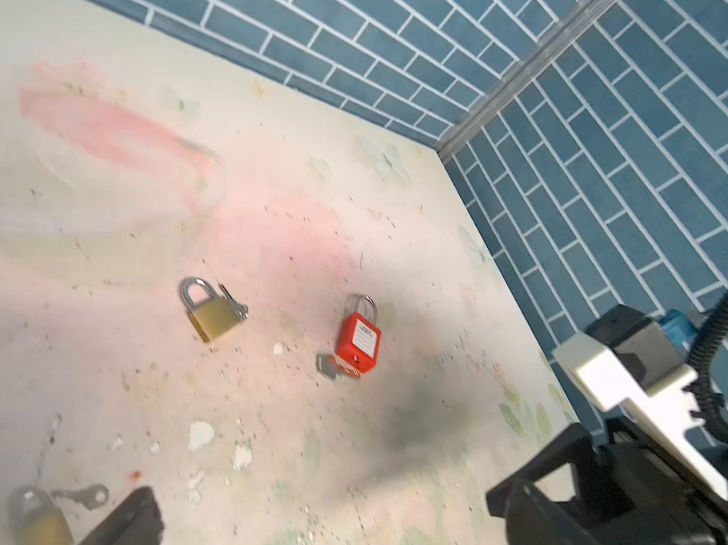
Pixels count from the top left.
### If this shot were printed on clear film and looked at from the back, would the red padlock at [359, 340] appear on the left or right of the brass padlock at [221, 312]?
left

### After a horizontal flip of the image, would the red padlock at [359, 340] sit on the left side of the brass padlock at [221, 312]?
yes

